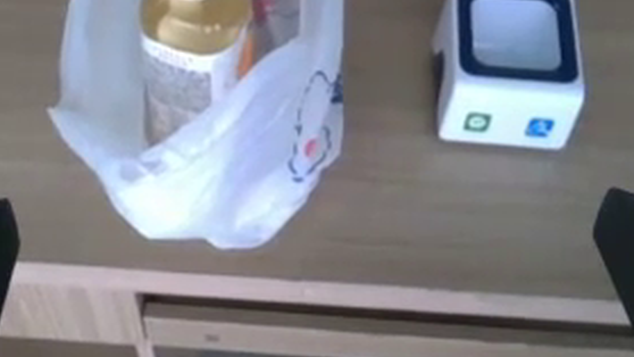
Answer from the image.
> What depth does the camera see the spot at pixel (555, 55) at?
57.0 centimeters
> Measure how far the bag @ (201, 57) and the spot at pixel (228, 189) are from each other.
8.0 centimeters
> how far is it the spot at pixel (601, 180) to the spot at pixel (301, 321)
24.4 centimeters
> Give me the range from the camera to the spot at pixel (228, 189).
42.8 centimeters
